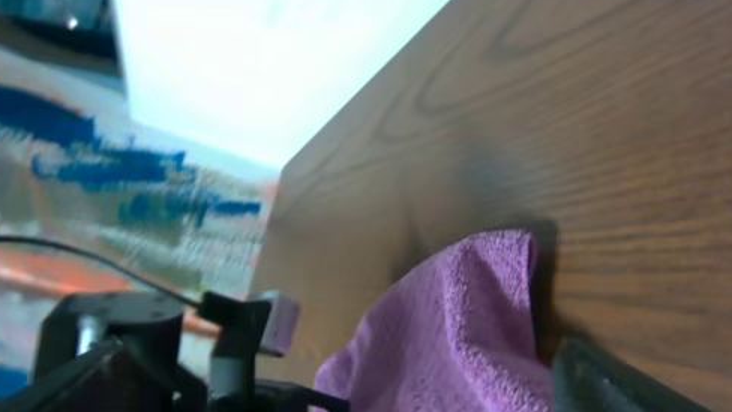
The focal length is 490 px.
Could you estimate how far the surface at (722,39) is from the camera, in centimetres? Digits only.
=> 19.4
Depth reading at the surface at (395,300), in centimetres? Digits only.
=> 34.7
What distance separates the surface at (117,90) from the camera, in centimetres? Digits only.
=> 107.8
